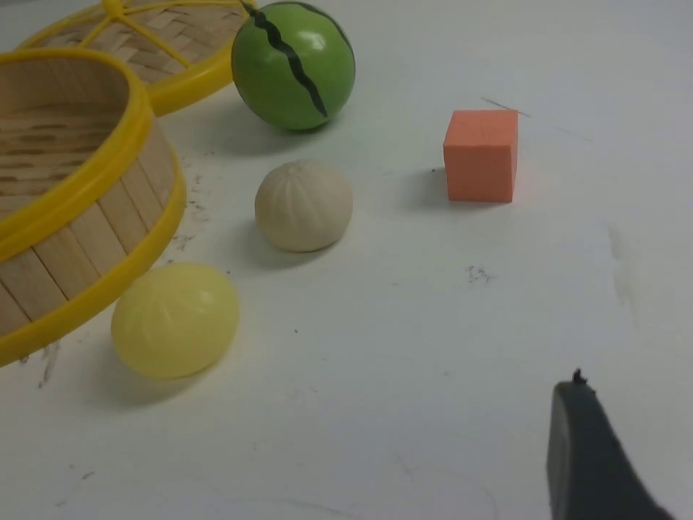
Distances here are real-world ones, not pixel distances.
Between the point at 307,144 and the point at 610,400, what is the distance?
9.98 inches

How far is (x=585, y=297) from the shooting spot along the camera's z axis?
11.32 inches

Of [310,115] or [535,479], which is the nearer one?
[535,479]

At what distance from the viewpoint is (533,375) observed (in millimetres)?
264

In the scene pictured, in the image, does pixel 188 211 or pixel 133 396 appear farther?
pixel 188 211

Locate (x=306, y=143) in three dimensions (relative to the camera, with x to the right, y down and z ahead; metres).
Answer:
(-0.026, -0.075, 0.426)

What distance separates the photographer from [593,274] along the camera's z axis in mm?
296

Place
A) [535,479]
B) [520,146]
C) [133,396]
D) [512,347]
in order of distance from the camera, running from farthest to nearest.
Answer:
[520,146]
[133,396]
[512,347]
[535,479]

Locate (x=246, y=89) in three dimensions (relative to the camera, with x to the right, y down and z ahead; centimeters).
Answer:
(-6.0, -10.3, 40.4)

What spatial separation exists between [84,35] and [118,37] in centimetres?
3.4

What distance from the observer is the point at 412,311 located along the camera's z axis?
0.994 ft

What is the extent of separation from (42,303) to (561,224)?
256mm

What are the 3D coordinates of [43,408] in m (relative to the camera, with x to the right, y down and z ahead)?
(-0.136, 0.067, 0.306)

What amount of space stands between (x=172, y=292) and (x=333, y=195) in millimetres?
94

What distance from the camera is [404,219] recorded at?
353 mm

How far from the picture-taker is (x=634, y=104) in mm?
387

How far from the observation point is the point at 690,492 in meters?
0.217

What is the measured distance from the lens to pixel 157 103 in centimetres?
48.0

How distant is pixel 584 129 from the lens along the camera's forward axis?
1.239ft

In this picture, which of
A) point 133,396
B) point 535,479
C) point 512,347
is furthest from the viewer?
point 133,396

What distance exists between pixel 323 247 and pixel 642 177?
172 mm

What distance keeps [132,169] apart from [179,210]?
0.171 feet

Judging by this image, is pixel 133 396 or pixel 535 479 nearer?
pixel 535 479
